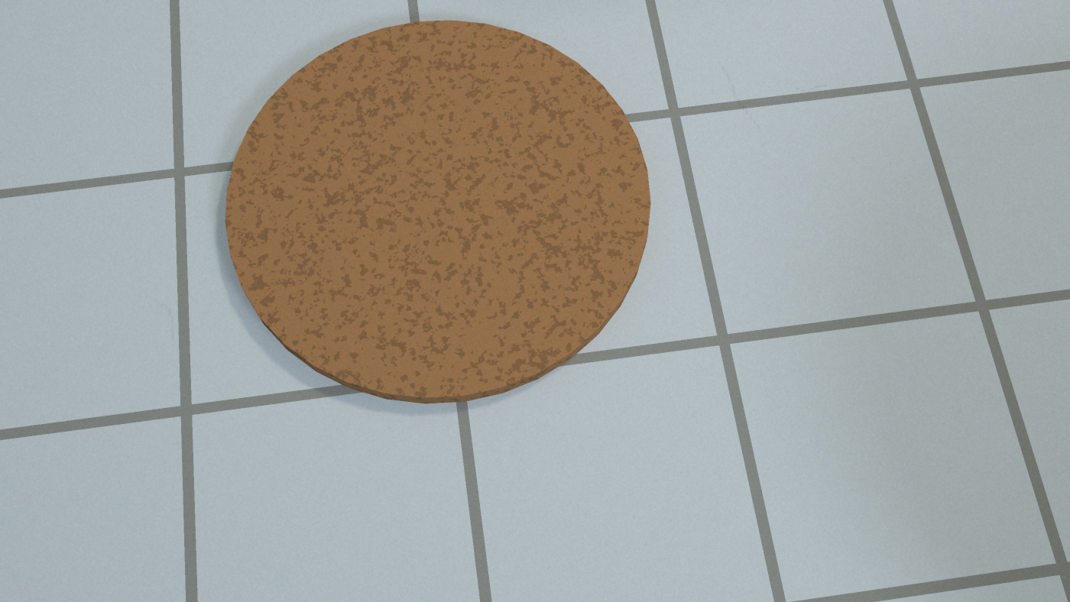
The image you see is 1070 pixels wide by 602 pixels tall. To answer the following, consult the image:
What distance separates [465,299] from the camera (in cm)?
26.3

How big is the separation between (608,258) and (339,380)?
64mm

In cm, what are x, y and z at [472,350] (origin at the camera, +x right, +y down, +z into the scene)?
(-1.3, 1.1, 25.8)

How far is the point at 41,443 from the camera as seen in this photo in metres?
0.254

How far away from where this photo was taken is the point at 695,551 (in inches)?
9.66

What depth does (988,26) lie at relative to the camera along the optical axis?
296 millimetres

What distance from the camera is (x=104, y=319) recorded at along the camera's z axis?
0.870 ft

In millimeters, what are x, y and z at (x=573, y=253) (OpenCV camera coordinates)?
(9, -11, 267)

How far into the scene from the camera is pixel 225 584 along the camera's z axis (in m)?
0.243

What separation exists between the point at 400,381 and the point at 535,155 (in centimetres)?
6.2

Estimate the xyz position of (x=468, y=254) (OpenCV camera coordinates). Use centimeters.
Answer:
(-1.5, -1.0, 26.7)

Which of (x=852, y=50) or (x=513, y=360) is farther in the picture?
(x=852, y=50)

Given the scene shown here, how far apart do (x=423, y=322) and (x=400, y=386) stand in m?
0.015

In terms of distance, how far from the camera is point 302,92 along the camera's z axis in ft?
0.929

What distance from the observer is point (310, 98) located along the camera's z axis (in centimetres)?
28.3

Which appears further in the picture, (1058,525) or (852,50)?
(852,50)

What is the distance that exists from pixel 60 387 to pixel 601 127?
133 mm

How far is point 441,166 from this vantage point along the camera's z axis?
0.904 ft

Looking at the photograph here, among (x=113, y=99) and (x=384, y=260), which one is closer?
(x=384, y=260)

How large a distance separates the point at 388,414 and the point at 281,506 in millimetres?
29

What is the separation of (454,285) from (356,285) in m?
0.021
